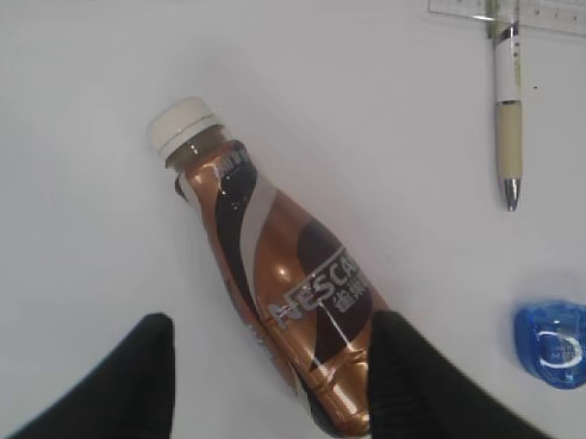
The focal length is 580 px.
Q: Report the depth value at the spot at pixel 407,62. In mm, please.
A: 302
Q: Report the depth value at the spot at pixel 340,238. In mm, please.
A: 300
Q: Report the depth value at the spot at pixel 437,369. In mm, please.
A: 96
